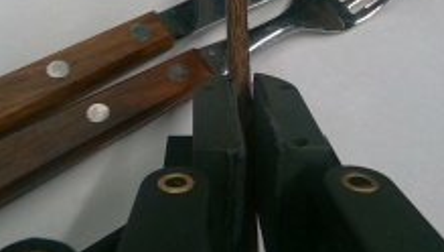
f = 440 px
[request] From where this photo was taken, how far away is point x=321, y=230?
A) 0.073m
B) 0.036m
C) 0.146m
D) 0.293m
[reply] A)
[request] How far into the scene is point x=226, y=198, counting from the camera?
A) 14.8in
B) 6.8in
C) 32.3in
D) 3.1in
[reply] D)
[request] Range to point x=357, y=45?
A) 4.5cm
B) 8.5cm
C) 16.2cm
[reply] C)
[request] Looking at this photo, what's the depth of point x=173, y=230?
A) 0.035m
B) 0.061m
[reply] B)
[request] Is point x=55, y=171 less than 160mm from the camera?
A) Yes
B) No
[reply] A)
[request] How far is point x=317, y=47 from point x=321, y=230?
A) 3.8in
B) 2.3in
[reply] A)
